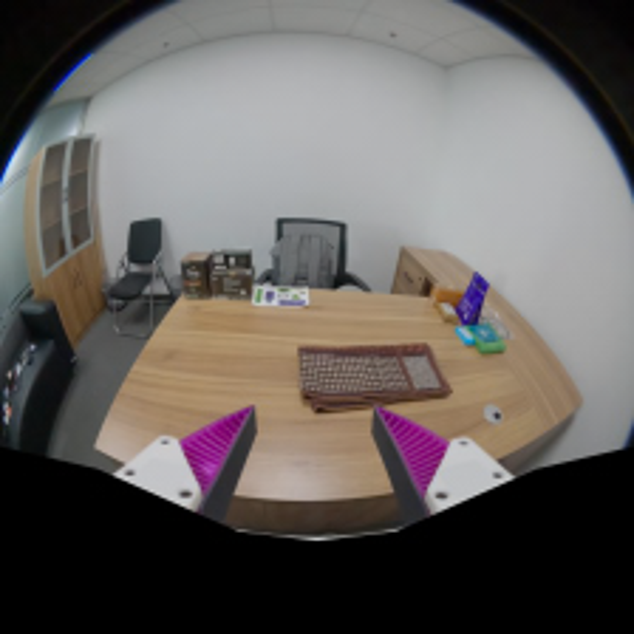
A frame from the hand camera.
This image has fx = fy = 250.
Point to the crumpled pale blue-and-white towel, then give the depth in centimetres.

No crumpled pale blue-and-white towel in this image.

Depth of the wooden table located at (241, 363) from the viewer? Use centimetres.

57.6 cm.

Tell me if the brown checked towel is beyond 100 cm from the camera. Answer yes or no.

No.

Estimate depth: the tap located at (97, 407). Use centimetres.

Not in frame.

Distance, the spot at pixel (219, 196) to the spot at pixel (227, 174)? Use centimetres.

19.0 cm.

